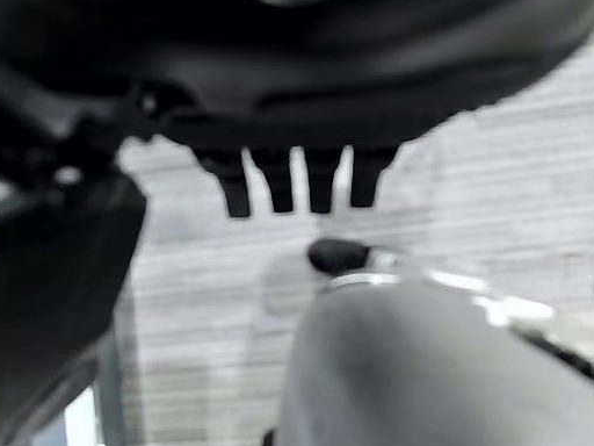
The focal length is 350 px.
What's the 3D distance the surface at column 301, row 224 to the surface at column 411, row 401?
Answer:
about 19.5 inches
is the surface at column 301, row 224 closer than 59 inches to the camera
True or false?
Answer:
true
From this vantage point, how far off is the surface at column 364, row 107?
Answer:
about 2.4 inches
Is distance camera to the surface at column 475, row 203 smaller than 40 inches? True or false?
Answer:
true
